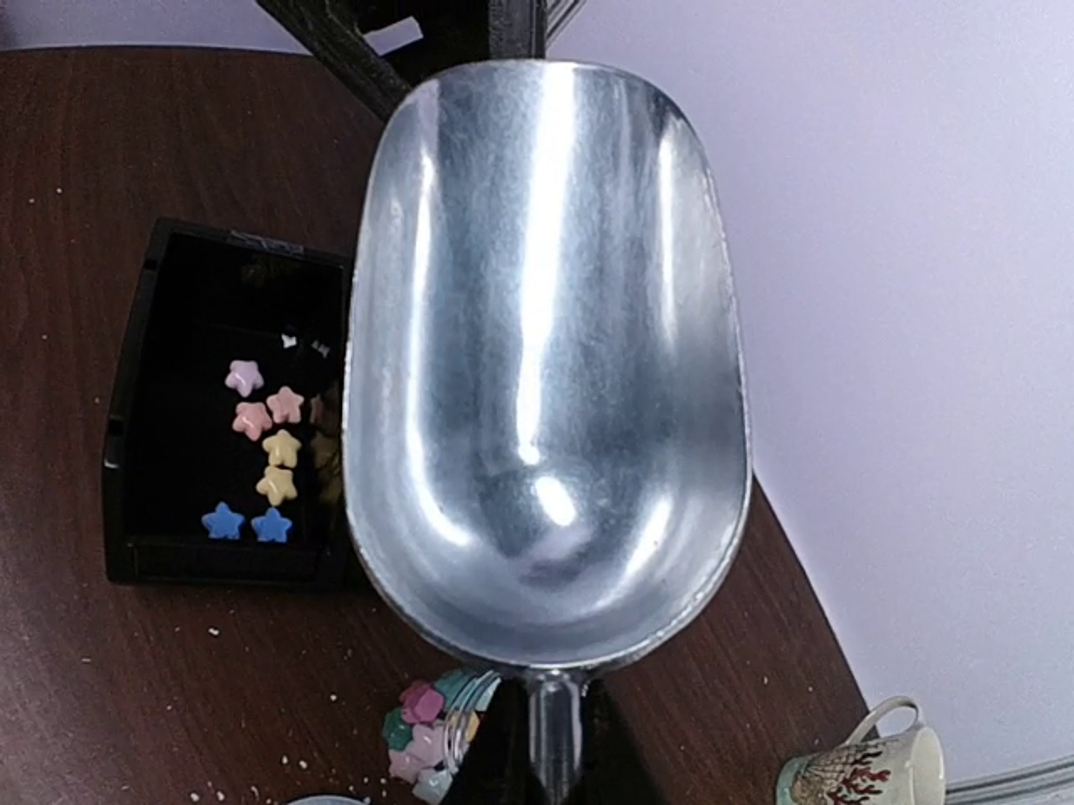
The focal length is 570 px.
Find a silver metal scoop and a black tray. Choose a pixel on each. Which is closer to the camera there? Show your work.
Silver metal scoop: pixel (546, 445), depth ≈ 9.9 cm
Black tray: pixel (222, 297), depth ≈ 29.4 cm
Depths: 9.9 < 29.4
Closer to the camera: silver metal scoop
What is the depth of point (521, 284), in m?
0.10
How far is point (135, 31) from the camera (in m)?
0.36
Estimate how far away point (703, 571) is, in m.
0.08
